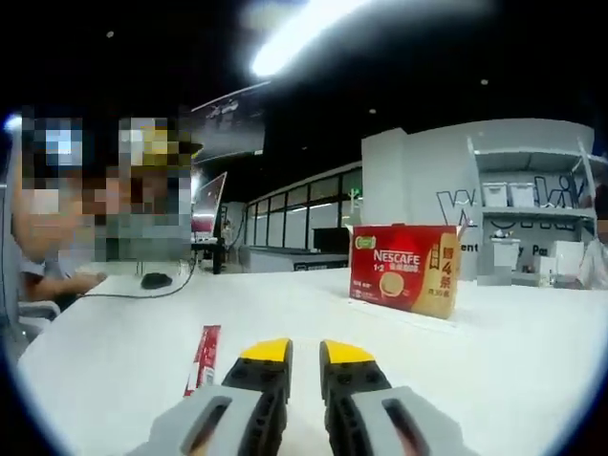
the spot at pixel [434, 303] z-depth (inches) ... 11.5
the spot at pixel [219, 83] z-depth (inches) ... 71.3
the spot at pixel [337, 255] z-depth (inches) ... 105.0
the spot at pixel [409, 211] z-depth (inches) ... 92.1
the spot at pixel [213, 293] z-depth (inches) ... 17.0
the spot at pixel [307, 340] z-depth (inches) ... 9.3
